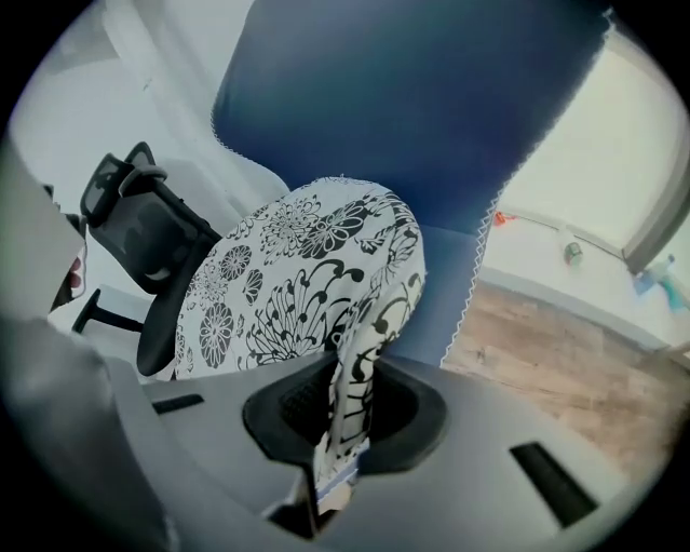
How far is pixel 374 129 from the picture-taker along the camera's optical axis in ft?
0.388

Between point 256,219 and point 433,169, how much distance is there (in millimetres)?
290

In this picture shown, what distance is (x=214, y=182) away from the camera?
473 mm

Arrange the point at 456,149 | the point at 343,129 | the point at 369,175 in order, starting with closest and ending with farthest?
the point at 456,149 → the point at 343,129 → the point at 369,175

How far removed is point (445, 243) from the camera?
15.4 cm

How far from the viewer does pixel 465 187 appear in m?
0.117

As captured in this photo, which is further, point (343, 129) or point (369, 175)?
point (369, 175)

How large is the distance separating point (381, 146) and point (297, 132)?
0.369ft

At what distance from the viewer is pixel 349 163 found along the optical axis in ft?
0.543

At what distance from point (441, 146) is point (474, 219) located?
8.0 centimetres

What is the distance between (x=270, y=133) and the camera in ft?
0.575

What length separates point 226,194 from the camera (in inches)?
20.76

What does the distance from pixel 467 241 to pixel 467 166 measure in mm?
76

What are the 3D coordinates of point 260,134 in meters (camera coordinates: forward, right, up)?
(0.182, -0.127, 0.210)

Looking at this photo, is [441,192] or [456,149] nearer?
[456,149]

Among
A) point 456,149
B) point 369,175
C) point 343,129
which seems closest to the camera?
point 456,149

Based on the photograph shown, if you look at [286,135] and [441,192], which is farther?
[286,135]

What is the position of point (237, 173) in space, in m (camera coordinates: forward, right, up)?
(0.459, -0.384, 0.360)

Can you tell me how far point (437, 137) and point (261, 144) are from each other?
0.248m

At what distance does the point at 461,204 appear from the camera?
0.133 m

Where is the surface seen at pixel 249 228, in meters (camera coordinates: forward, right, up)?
(0.270, -0.175, 0.087)

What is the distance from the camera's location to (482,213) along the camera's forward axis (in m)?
0.126

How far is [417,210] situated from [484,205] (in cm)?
7.1
